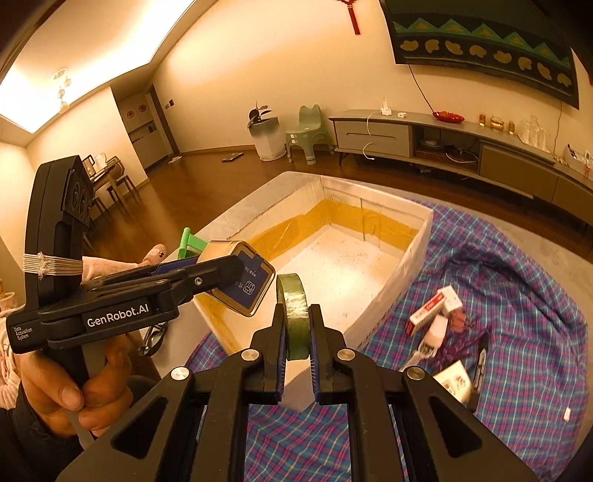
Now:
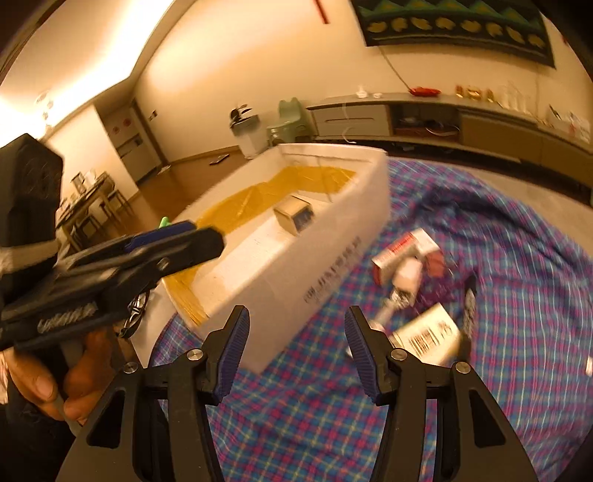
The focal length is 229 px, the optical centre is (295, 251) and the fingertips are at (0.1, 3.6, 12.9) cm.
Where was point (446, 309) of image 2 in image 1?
[462, 364]
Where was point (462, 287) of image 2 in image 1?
[476, 343]
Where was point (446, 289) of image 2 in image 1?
[463, 344]
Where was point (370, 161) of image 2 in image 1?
[416, 216]
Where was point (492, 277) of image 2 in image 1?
[501, 335]
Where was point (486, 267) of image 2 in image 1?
[498, 325]
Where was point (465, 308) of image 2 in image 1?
[477, 364]
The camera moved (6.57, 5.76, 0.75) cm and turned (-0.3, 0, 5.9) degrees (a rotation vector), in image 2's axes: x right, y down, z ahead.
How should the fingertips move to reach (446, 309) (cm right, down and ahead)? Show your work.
Same point in image 1: (462, 364)
Lens distortion: too large to triangulate
Estimated depth ≈ 20.8 cm
Right of the camera ≈ 16.7 cm
Down from the camera ≈ 6.5 cm
Offset = (right, down, depth) - fingertips = (16.7, 6.5, 20.8) - (0.1, 3.6, 12.9) = (16.6, 2.9, 7.9) cm
Between the fingers? no
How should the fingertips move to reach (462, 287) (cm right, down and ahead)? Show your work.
Same point in image 1: (476, 343)
Lens distortion: too large to triangulate
Estimated depth ≈ 21.7 cm
Right of the camera ≈ 19.8 cm
Down from the camera ≈ 4.3 cm
Offset = (right, down, depth) - fingertips = (19.8, 4.3, 21.7) - (0.1, 3.6, 12.9) = (19.7, 0.7, 8.8) cm
Between the fingers? no
